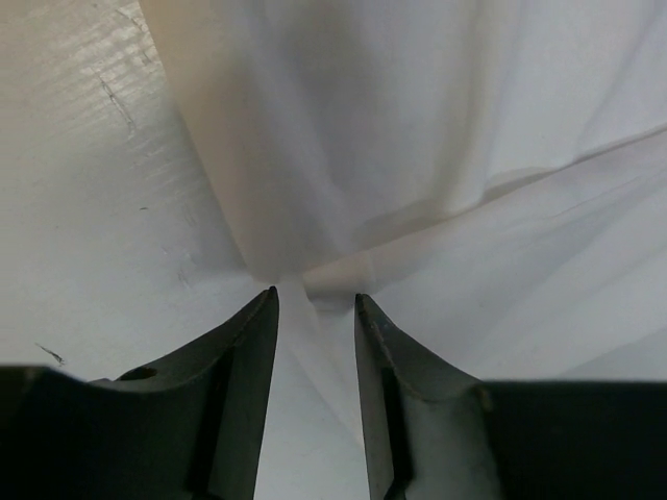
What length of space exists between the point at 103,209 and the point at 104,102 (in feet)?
0.12

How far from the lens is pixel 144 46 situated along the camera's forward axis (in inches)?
4.63

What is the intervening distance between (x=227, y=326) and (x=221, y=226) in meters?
0.05

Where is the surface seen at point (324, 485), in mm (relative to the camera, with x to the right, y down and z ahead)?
(-4, 141, 245)

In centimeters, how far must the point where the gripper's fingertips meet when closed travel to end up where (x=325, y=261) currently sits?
2.1

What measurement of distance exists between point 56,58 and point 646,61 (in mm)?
198

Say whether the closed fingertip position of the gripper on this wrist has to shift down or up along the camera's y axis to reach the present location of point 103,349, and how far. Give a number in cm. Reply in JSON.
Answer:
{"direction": "down", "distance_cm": 2.2}

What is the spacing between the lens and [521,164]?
6.30 inches

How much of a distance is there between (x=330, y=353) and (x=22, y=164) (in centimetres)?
13.8

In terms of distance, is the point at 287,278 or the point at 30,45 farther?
the point at 287,278

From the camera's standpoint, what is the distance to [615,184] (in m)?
0.17

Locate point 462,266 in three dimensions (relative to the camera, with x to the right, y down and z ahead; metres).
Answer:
(0.057, 0.006, 0.177)

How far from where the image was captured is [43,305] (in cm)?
15.2

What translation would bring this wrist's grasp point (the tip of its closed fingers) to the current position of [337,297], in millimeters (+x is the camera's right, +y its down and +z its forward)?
(8, 1, 23)

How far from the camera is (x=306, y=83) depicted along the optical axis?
5.16 inches

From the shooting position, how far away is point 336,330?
18.4 centimetres

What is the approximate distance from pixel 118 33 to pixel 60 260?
3.16 inches

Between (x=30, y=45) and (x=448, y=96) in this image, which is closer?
(x=30, y=45)

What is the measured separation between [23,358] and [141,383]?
0.448 feet

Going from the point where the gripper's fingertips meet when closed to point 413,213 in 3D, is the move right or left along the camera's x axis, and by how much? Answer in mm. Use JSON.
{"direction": "right", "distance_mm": 38}

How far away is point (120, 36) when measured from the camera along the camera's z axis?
115mm

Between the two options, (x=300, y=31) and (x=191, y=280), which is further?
(x=191, y=280)

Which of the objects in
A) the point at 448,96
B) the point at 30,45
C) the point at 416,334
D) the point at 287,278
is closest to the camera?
the point at 30,45

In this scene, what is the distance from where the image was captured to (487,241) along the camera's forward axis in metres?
0.17

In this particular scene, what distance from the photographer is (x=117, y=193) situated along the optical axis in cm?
13.7

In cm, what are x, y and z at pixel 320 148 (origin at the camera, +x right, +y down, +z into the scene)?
(-0.4, -3.6, 14.2)

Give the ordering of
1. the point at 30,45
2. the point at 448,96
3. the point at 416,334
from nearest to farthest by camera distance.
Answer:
1. the point at 30,45
2. the point at 448,96
3. the point at 416,334
